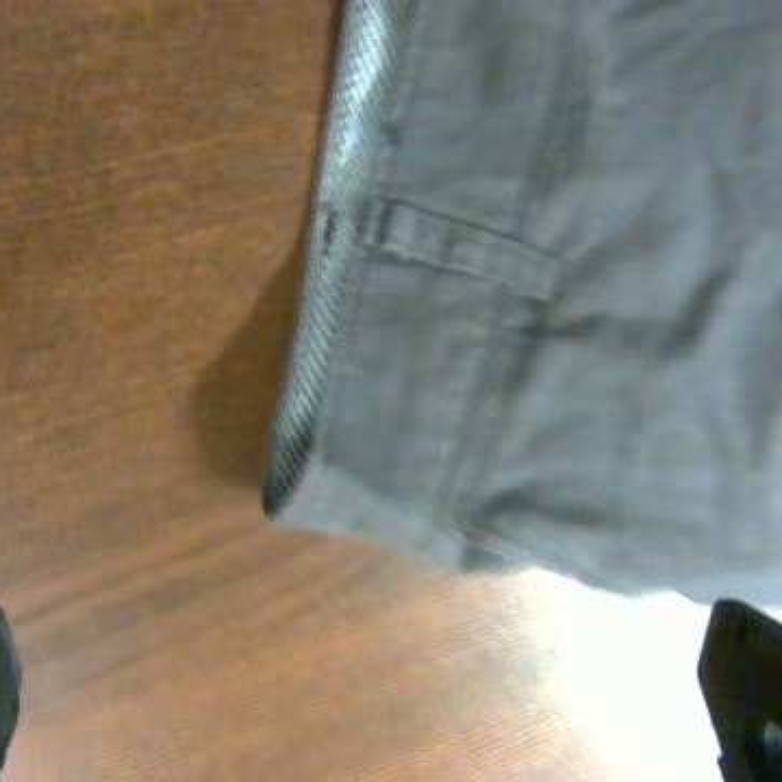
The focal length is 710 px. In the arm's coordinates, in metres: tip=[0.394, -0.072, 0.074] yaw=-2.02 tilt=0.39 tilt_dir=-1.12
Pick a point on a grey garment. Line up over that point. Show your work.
Grey garment: pixel (674, 372)
Where the gripper would land: (283, 489)
Error right in the image ≈ 0.111 m
Error up in the image ≈ 0.025 m
Image right, in the arm's axes = (cos(yaw), sin(yaw)) = (cos(-2.02), sin(-2.02)) = (-0.434, -0.901)
Image up, in the arm's axes = (-sin(yaw), cos(yaw)) = (0.901, -0.434)
Move = error right × image right + error up × image up = 0.111 × (-0.434, -0.901) + 0.025 × (0.901, -0.434) = (-0.026, -0.111) m
New position = tip + move = (0.394, -0.072) + (-0.026, -0.111) = (0.368, -0.183) m
Length of the move = √((-0.026)² + (-0.111)²) = 0.114 m
Lined up before moving (within 0.02 m)? 0.114 ≥ 0.02, so no
